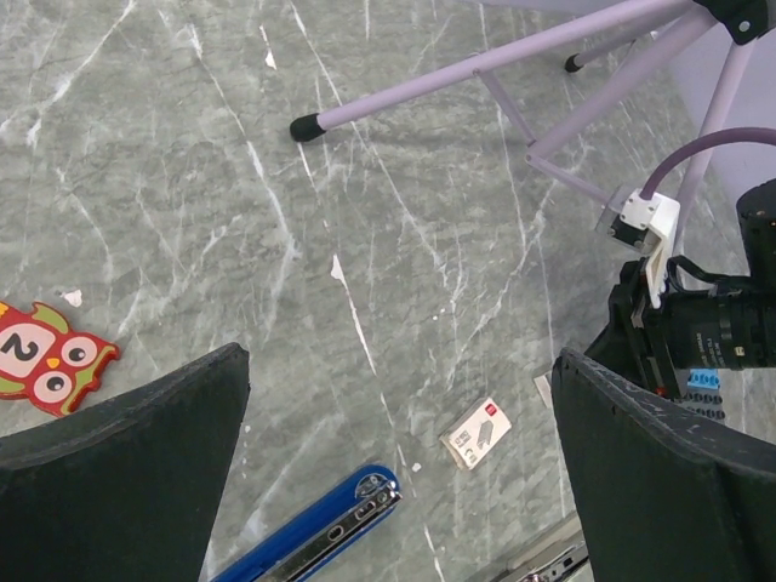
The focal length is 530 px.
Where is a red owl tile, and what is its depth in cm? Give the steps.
Pixel: (38, 360)
Endpoints: (7, 398), (58, 313)
Apparent size = √((58 − 7)² + (398 − 313)²) = 99 px
Actual size ≈ 5.2 cm
Depth = focal length × actual size ÷ apparent size = 530 × 5.2 ÷ 99 = 27.8 cm
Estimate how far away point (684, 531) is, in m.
0.075
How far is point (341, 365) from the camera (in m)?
0.393
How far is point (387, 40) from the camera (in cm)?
52.0
